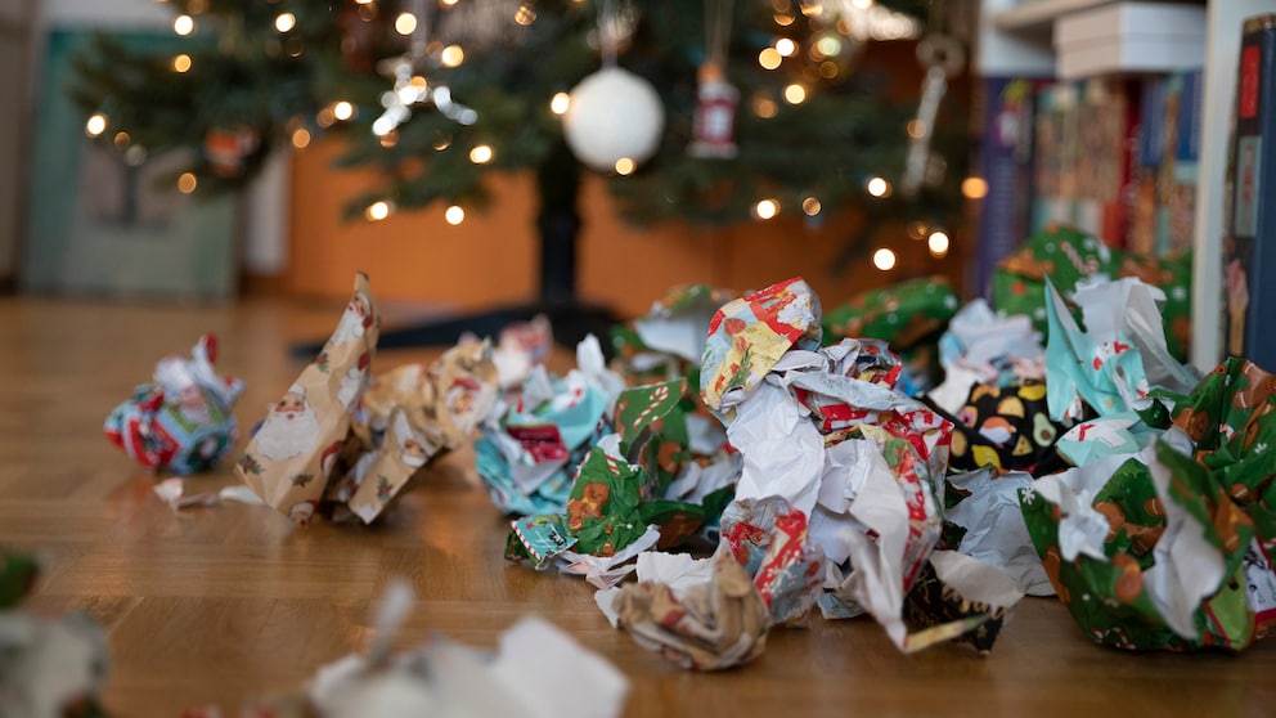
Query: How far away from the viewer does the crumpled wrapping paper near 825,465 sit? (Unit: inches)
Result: 52.3in, roughly.
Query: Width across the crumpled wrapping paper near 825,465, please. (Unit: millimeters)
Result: 145mm, roughly.
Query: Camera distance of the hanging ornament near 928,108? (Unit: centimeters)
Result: I'd estimate 232.6cm.
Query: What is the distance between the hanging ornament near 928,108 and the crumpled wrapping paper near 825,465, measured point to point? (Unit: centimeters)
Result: Straight line: 106.7cm.
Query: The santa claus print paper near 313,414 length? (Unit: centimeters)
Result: My estimate is 16.2cm.
